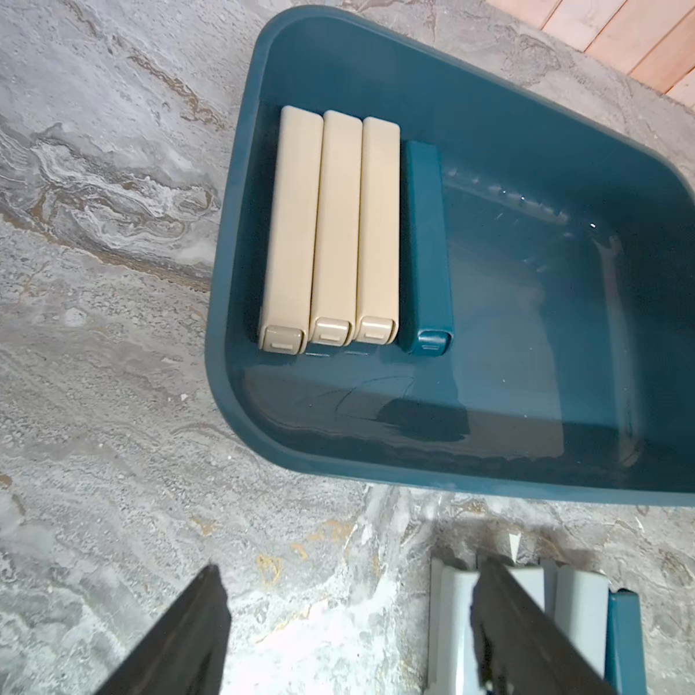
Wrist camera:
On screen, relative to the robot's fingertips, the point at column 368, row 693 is lower.
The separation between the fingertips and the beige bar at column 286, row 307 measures 146 millimeters.
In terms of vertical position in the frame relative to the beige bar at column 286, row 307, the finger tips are further down.
